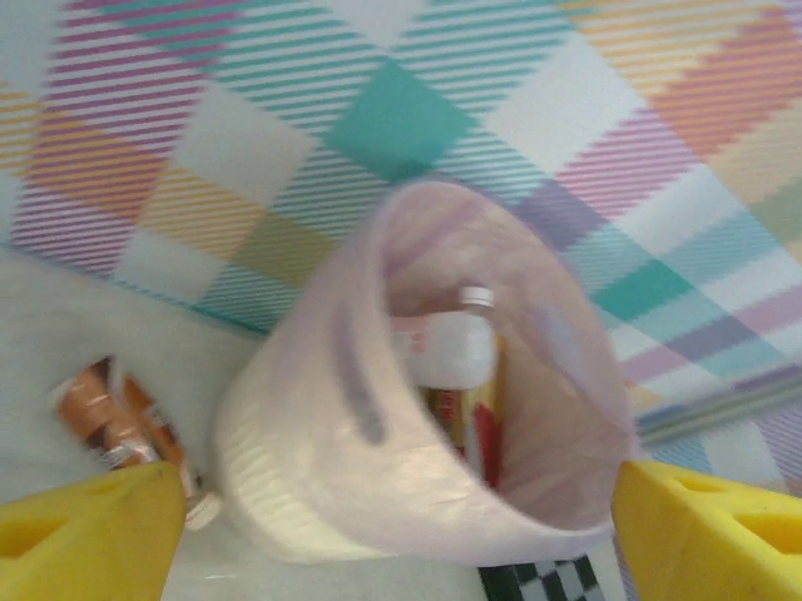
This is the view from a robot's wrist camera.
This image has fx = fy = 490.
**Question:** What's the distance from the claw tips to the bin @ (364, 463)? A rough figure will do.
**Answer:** 19 centimeters

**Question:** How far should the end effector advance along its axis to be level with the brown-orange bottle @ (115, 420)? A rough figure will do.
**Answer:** 23 centimeters

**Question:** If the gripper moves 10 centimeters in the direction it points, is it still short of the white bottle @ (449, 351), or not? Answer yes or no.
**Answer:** yes

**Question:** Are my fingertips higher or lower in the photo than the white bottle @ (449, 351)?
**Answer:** lower

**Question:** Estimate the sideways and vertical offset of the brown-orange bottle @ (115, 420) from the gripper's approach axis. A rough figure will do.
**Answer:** left by 21 centimeters; down by 17 centimeters

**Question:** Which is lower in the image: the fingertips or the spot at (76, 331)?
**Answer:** the fingertips

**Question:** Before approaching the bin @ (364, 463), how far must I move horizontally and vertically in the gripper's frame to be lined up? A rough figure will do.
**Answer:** left by 2 centimeters; down by 13 centimeters

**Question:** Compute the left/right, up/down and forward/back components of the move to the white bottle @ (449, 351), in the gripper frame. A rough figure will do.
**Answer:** right by 4 centimeters; down by 10 centimeters; forward by 22 centimeters

